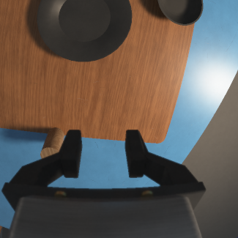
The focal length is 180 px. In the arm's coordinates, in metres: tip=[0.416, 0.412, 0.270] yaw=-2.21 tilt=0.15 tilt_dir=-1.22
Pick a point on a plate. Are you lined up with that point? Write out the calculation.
Plate: at (84, 17)
Going straight down, the gripper lands at: (93, 75)
Gap right in the image ≈ -0.015 m
Gap up in the image ≈ 0.107 m
Image right, in the arm's axes = (cos(yaw), sin(yaw)) = (cos(-2.21), sin(-2.21)) = (-0.597, -0.803)
Image up, in the arm's axes = (-sin(yaw), cos(yaw)) = (0.803, -0.597)
Move = gap right · image right + gap up · image up = -0.015 · (-0.597, -0.803) + 0.107 · (0.803, -0.597) = (0.095, -0.052) m
Goal = tip + move = (0.416, 0.412) + (0.095, -0.052) = (0.511, 0.360) m
Length of the move = √(0.095² + (-0.052)²) = 0.108 m
Lined up (within 0.02 m)? 0.108 ≥ 0.02, so no
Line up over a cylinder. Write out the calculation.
Cylinder: at (53, 142)
Going straight down, the gripper lands at: (93, 75)
Gap right in the image ≈ -0.075 m
Gap up in the image ≈ -0.104 m
Image right, in the arm's axes = (cos(yaw), sin(yaw)) = (cos(-2.21), sin(-2.21)) = (-0.597, -0.803)
Image up, in the arm's axes = (-sin(yaw), cos(yaw)) = (0.803, -0.597)
Move = gap right · image right + gap up · image up = -0.075 · (-0.597, -0.803) + (-0.104) · (0.803, -0.597) = (-0.039, 0.122) m
Goal = tip + move = (0.416, 0.412) + (-0.039, 0.122) = (0.377, 0.534) m
Length of the move = √((-0.039)² + 0.122²) = 0.128 m
Already lined up (within 0.02 m)? 0.128 ≥ 0.02, so no
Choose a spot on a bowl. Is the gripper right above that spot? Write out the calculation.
Bowl: at (180, 1)
Going straight down, the gripper lands at: (93, 75)
Gap right in the image ≈ 0.163 m
Gap up in the image ≈ 0.155 m
Image right, in the arm's axes = (cos(yaw), sin(yaw)) = (cos(-2.21), sin(-2.21)) = (-0.597, -0.803)
Image up, in the arm's axes = (-sin(yaw), cos(yaw)) = (0.803, -0.597)
Move = gap right · image right + gap up · image up = 0.163 · (-0.597, -0.803) + 0.155 · (0.803, -0.597) = (0.027, -0.223) m
Goal = tip + move = (0.416, 0.412) + (0.027, -0.223) = (0.443, 0.189) m
Length of the move = √(0.027² + (-0.223)²) = 0.225 m
Lined up (within 0.02 m)? 0.225 ≥ 0.02, so no
